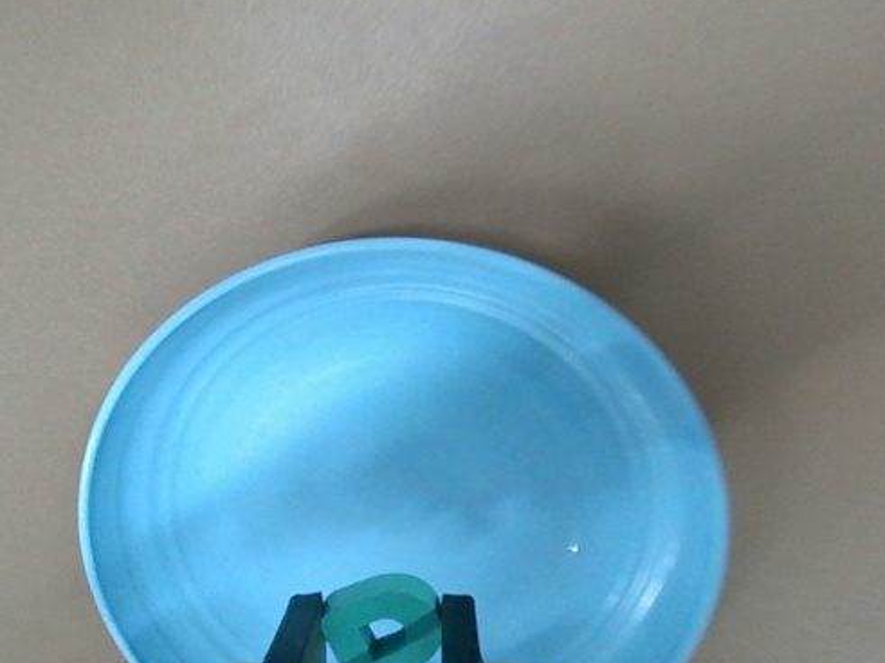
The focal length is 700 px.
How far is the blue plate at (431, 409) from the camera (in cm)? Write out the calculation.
True size ≈ 18.7 cm
Edges: (83, 471), (721, 474)
Size in the image = √((721 - 83)² + (474 - 471)²) = 638 px
Depth = focal length · true size / size in the image = 700 · 18.7 / 638 = 20.5 cm
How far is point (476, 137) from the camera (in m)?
0.199
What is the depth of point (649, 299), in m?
0.213
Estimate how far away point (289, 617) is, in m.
0.148
